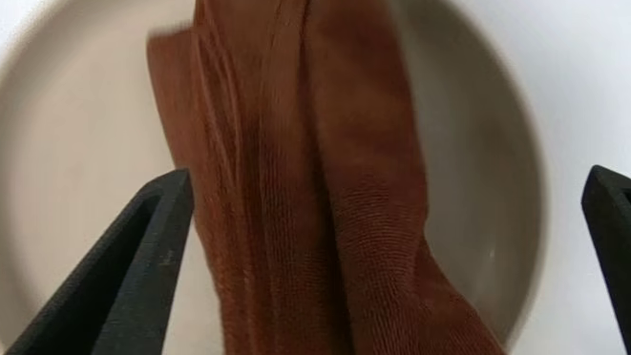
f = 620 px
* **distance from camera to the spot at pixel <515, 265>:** 25 cm
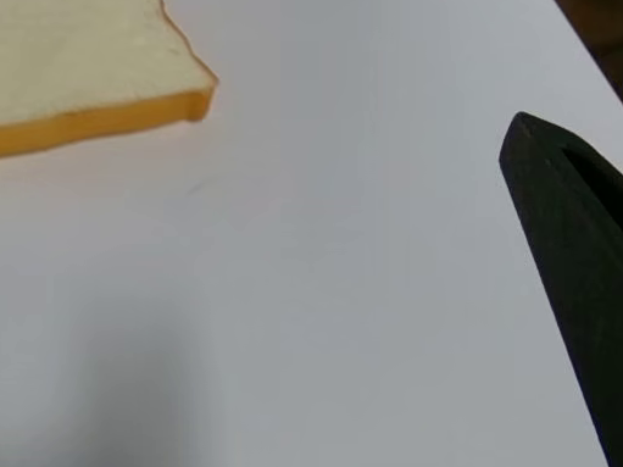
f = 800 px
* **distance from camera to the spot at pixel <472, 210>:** 33 cm
